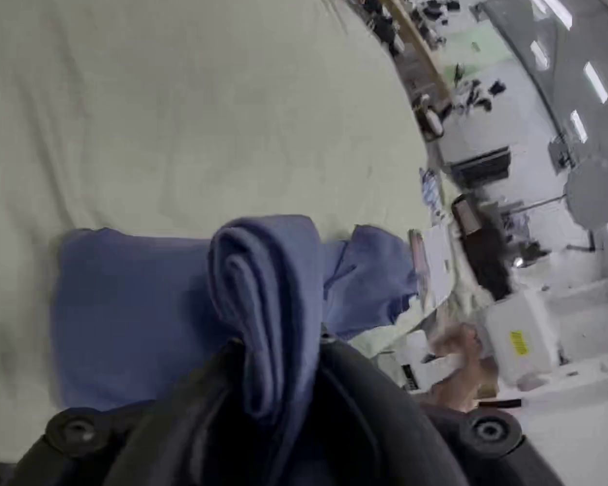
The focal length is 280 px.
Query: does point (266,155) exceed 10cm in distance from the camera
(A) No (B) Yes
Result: B
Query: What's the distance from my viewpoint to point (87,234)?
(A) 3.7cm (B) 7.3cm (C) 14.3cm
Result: C
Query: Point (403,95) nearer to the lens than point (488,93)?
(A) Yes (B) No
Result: A
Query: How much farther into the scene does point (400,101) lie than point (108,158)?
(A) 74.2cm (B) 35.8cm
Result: A
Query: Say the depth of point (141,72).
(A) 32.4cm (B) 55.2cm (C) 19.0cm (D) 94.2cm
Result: C
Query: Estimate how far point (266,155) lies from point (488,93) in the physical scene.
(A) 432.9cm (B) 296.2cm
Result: A
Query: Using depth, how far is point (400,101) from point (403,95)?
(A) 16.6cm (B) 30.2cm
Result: A
